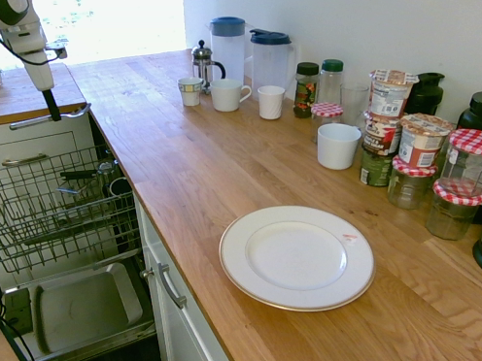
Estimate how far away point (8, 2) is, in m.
0.679
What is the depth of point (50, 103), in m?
0.888
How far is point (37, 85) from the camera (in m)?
0.784
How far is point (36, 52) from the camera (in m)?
0.770
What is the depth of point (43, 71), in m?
0.779
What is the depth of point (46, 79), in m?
0.787
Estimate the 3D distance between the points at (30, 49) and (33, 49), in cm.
0.5
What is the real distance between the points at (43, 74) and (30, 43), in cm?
6.2
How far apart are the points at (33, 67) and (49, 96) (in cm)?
11.6
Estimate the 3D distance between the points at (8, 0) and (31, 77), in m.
0.146
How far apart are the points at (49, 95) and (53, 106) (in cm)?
2.9
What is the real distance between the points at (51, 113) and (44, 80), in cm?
13.4
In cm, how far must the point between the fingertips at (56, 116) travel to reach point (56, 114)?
1.5
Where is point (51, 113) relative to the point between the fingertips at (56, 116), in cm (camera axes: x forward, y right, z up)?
-2.0, -0.2, 0.6
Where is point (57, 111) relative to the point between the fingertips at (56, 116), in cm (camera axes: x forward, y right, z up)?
-1.6, 1.0, 1.1
